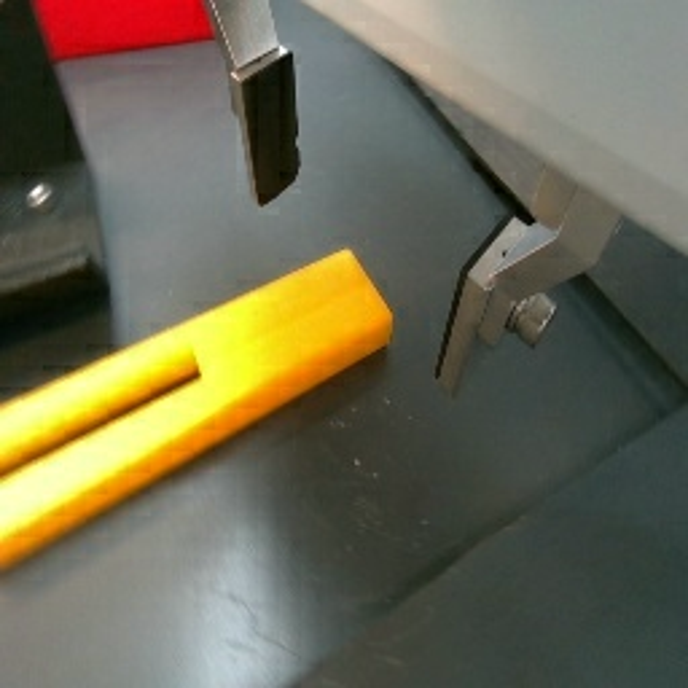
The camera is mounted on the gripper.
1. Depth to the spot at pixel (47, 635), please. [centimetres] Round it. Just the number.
12
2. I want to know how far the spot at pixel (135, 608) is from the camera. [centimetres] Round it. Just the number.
13
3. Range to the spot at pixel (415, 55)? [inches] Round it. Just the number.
3
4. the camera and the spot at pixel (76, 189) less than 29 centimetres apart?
yes
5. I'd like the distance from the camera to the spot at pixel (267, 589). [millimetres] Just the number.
132
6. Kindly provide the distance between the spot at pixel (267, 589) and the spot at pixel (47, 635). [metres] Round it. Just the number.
0.06
